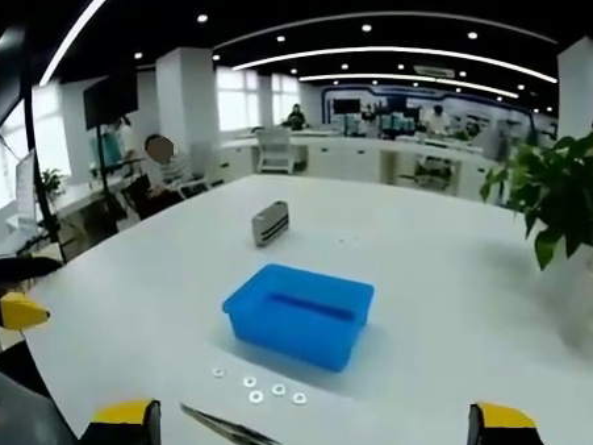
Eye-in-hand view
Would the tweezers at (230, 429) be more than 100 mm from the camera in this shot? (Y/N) Y.
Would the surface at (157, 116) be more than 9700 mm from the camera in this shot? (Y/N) N.
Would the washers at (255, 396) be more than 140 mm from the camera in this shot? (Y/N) Y.
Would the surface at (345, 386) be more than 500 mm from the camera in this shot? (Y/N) N.
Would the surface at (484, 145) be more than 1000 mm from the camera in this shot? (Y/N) Y.
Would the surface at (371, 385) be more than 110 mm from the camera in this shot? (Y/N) Y.
